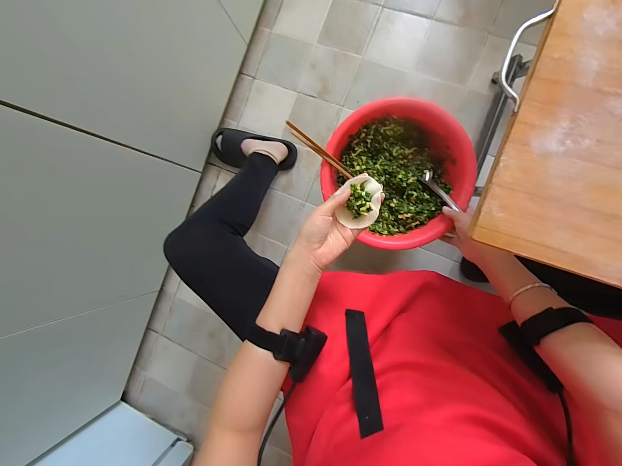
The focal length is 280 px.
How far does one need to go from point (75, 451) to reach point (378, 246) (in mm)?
1171

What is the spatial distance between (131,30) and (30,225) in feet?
2.099

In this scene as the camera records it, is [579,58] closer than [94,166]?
Yes

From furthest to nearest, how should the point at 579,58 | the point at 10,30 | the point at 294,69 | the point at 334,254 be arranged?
1. the point at 294,69
2. the point at 10,30
3. the point at 334,254
4. the point at 579,58

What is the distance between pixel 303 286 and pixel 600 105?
341 mm

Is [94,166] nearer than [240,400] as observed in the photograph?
No

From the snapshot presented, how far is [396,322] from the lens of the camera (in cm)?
45.4

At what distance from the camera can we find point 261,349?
338 mm

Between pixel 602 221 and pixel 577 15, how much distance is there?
0.184 metres

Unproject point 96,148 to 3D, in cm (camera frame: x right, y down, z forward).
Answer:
(-41.8, -16.4, 54.1)

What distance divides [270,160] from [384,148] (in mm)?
356

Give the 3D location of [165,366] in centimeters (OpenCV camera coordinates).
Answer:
(-59.7, 54.9, 114.1)

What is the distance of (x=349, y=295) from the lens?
1.620ft

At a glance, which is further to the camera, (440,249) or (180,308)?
(180,308)

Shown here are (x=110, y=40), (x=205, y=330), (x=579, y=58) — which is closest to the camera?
(x=579, y=58)

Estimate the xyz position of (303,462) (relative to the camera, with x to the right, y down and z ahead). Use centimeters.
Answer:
(-1.1, 32.6, 39.3)

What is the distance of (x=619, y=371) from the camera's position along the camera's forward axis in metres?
0.266

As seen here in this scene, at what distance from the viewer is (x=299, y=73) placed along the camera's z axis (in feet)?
2.951

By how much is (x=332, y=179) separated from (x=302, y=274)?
266mm

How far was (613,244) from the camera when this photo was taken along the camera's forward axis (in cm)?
24.8

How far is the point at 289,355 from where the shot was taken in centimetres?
37.1

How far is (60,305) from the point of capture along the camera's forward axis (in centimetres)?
62.9

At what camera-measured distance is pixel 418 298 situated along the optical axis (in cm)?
48.2
